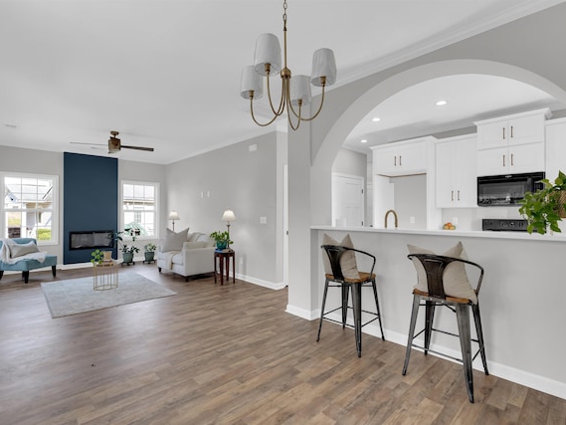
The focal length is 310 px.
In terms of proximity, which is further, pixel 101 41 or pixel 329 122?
pixel 329 122

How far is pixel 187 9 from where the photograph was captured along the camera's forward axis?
2.26m

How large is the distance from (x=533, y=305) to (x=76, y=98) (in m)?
5.28

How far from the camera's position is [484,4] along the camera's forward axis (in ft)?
7.00

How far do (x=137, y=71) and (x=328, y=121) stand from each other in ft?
6.86

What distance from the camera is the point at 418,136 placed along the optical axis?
214 inches

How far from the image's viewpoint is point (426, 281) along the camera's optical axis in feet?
7.60

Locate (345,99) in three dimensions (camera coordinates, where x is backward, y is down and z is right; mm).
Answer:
(-3316, -1224, 679)

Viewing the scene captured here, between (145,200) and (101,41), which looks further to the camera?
(145,200)

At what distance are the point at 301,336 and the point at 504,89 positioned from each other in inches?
142

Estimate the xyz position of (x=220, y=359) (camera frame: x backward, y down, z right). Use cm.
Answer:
(-266, 126, -53)

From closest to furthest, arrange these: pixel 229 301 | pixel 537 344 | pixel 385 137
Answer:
pixel 537 344, pixel 229 301, pixel 385 137

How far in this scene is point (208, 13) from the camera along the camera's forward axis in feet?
7.55

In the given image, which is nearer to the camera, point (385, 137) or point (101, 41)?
point (101, 41)

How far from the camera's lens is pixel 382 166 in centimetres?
555

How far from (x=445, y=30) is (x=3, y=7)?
3.30 meters

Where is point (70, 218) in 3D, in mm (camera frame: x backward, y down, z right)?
(-7262, 139, -4916)

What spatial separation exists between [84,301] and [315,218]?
351cm

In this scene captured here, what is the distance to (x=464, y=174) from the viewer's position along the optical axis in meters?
4.64

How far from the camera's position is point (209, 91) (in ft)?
12.4

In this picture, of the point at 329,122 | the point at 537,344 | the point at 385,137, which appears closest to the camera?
the point at 537,344

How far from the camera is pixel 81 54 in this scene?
2923 millimetres

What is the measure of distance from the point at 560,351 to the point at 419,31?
258cm
